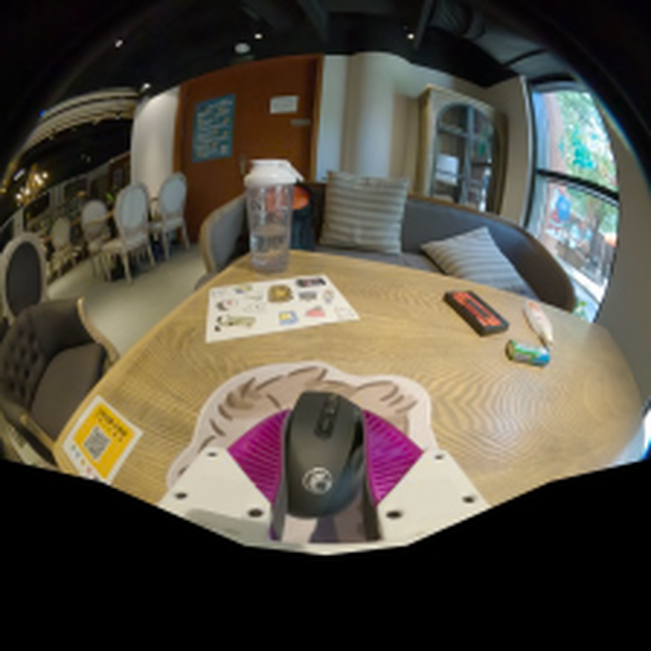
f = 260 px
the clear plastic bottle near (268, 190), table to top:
8.4 inches.
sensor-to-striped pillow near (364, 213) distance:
47.5 inches.
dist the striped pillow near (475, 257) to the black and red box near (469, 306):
34.8 inches.
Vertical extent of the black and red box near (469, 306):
0.7 inches.
